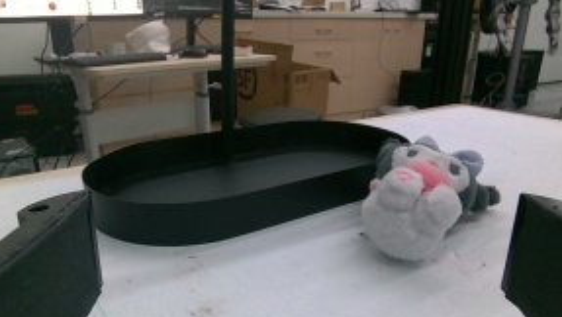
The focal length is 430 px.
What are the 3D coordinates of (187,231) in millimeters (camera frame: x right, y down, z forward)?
(-60, 47, 267)

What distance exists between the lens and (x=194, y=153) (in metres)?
0.42

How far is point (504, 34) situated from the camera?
3513mm

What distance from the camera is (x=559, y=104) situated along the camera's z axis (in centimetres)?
366.2

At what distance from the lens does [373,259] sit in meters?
0.26

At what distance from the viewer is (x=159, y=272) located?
240mm

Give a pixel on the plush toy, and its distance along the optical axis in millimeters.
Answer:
(423, 194), 239 millimeters

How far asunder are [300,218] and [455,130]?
35.1cm

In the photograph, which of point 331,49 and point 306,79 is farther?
point 331,49

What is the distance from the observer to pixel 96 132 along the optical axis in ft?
5.84

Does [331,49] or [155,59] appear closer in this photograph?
[155,59]

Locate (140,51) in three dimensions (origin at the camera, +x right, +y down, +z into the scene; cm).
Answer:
(-59.2, -44.5, 177.6)

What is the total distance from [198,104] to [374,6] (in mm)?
2157

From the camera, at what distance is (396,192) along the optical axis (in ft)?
0.77

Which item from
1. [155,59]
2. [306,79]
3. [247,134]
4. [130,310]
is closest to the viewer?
[130,310]

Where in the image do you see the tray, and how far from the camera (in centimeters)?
(167,208), 25.9 centimeters

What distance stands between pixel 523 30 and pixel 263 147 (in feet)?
11.38

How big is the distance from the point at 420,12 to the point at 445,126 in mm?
3235

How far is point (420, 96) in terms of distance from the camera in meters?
3.25
